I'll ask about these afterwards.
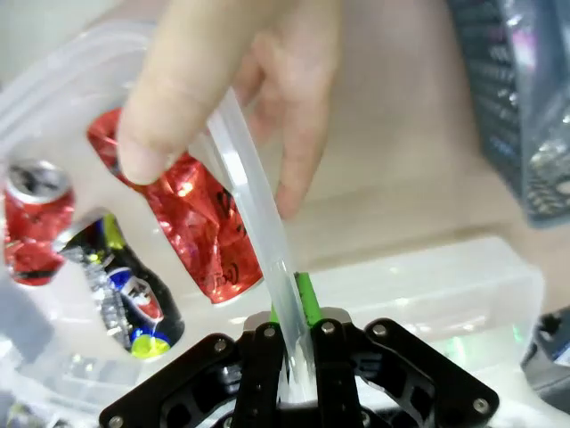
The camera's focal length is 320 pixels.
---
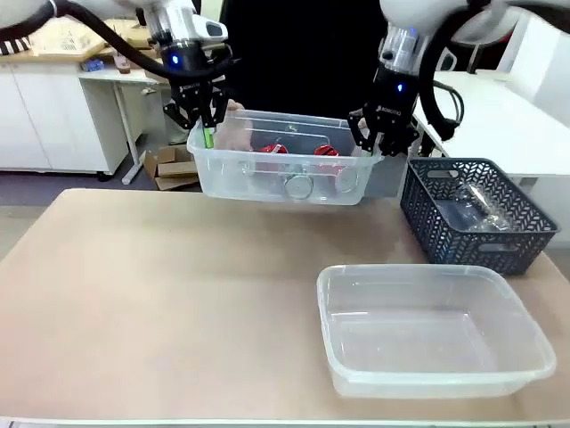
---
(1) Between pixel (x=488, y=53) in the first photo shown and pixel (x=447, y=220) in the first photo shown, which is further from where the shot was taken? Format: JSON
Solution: {"estimate": "pixel (x=447, y=220) in the first photo shown"}
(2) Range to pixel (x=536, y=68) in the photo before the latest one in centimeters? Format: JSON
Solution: {"estimate_cm": 24.7}
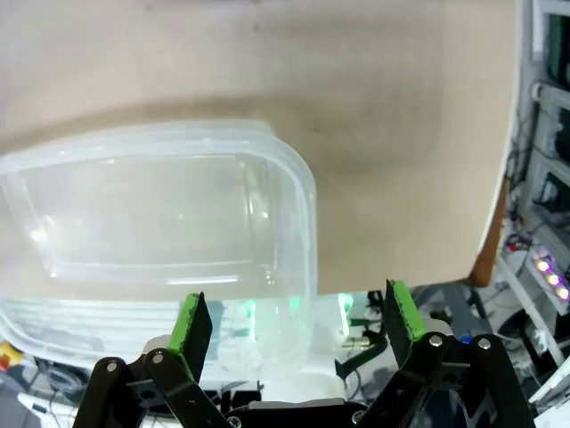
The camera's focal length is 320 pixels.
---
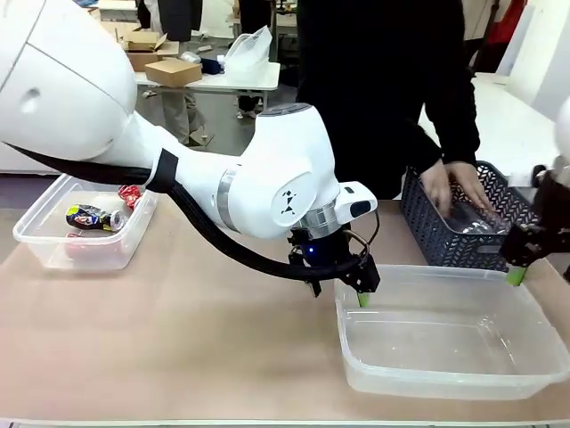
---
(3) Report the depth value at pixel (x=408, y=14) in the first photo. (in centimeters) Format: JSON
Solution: {"estimate_cm": 25.5}
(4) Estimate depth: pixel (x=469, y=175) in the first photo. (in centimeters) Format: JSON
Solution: {"estimate_cm": 32.6}
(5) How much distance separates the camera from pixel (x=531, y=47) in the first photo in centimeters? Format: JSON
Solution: {"estimate_cm": 22.9}
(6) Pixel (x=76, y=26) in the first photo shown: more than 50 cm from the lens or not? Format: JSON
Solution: {"estimate": false}
